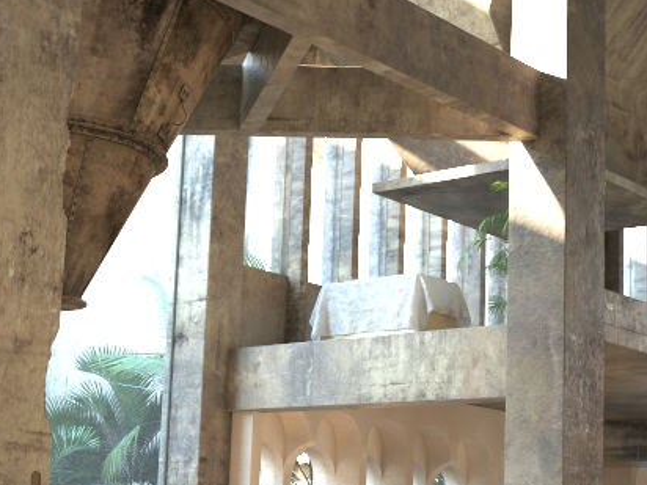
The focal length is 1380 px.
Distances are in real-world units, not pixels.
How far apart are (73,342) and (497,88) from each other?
4703 cm

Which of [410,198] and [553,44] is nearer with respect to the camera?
[553,44]

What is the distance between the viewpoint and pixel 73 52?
7600 millimetres

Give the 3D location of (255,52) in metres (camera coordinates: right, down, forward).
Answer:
(-0.62, -1.71, 12.57)

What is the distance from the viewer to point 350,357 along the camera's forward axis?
573 inches

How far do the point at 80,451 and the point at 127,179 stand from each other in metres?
45.9

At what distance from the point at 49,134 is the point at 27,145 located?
0.17 m

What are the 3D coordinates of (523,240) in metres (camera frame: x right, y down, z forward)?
(1.86, -0.01, 12.98)

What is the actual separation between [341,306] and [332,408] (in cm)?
130

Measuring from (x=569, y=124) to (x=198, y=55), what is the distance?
12.5 feet

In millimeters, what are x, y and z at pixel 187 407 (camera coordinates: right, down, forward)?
(-1532, 1860, 15422)

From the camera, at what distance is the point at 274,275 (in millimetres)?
16640

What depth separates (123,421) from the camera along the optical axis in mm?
57307

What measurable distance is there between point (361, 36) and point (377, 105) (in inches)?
81.7

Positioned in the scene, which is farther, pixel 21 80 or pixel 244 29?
pixel 244 29

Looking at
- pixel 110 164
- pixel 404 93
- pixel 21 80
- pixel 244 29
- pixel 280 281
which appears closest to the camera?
pixel 21 80

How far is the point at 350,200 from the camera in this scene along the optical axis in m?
17.7

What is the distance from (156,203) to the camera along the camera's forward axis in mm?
62392

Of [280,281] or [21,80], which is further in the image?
[280,281]

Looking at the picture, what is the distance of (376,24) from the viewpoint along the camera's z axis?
1129 centimetres

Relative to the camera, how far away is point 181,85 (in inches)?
433

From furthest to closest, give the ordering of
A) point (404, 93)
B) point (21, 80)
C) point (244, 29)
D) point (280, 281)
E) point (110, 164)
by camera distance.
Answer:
point (280, 281), point (404, 93), point (244, 29), point (110, 164), point (21, 80)

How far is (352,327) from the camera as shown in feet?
50.7
